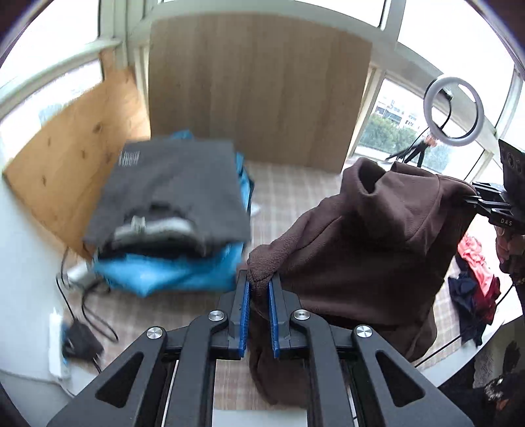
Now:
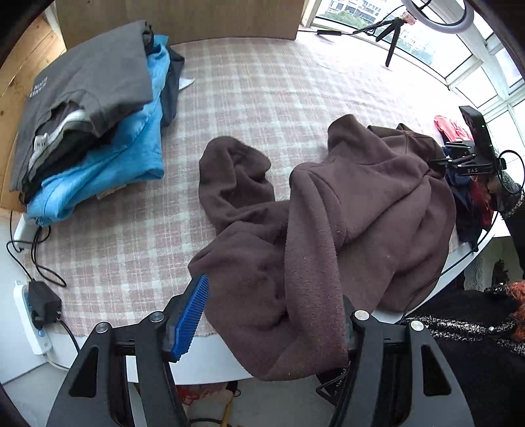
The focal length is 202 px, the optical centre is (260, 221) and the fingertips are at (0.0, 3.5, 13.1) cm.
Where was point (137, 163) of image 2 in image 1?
[224, 280]
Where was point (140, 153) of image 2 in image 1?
[228, 273]
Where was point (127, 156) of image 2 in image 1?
[217, 272]
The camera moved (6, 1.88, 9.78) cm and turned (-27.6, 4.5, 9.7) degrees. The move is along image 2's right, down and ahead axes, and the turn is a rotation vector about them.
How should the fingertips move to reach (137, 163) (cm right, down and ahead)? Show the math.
Same point in image 1: (224, 280)
Lens distortion: too large to triangulate
Estimated depth ~ 17.6 cm
Right of the camera ~ -12.8 cm
Down from the camera ~ -6.0 cm
From the fingertips = (right, down, depth) - fingertips = (-12.8, -6.0, 17.6) - (0.0, 3.5, 13.1) = (-12.8, -9.5, 4.5) cm
Is that point where the fingertips would close? no
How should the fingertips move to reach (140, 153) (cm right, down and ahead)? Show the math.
Same point in image 1: (228, 273)
Lens distortion: too large to triangulate
Estimated depth ~ 17.6 cm
Right of the camera ~ -12.6 cm
Down from the camera ~ -7.1 cm
From the fingertips = (right, down, depth) - fingertips = (-12.6, -7.1, 17.6) - (0.0, 3.5, 13.1) = (-12.6, -10.6, 4.5) cm
Is that point where the fingertips would close? no
